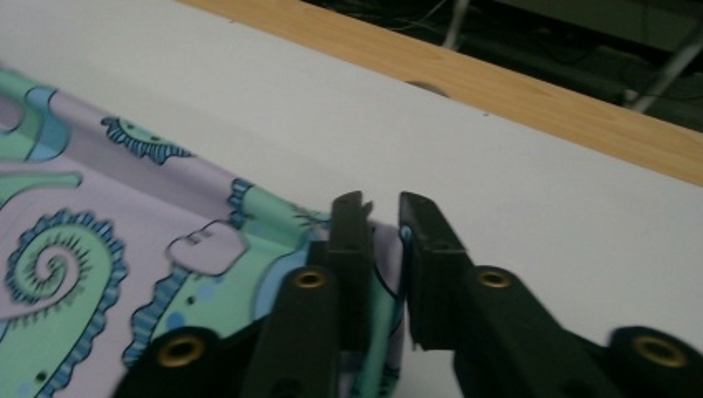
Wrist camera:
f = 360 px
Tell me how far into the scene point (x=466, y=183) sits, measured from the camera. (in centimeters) 19.8 cm.
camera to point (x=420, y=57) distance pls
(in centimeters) 30.8 cm.
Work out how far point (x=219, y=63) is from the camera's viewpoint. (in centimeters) 24.2 cm.
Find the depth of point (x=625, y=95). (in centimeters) 147.0 cm.
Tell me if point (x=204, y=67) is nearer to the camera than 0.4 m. Yep.
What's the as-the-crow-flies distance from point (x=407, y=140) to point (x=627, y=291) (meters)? 0.133 m.
